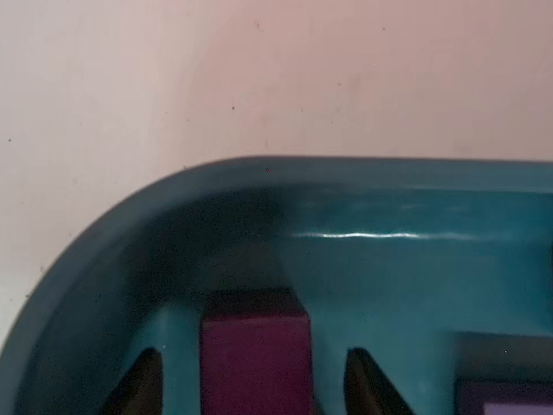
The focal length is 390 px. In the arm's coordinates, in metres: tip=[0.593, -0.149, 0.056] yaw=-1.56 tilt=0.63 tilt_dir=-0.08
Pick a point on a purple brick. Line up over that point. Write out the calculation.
Purple brick: pixel (256, 327)
Spot straight below the gripper: (250, 362)
Error right in the image: about 0.001 m
Error up in the image: about 0.009 m
Image right, in the arm's axes = (cos(yaw), sin(yaw)) = (cos(-1.56), sin(-1.56)) = (0.011, -1.000)
Image up, in the arm's axes = (-sin(yaw), cos(yaw)) = (1.000, 0.011)
Move = error right * image right + error up * image up = 0.001 * (0.011, -1.000) + 0.009 * (1.000, 0.011) = (0.009, -0.001) m
Goal = tip + move = (0.593, -0.149) + (0.009, -0.001) = (0.602, -0.150) m
Length of the move = sqrt(0.009^2 + (-0.001)^2) = 0.009 m
Lined up to begin with (within 0.02 m)? 0.009 < 0.02, so yes
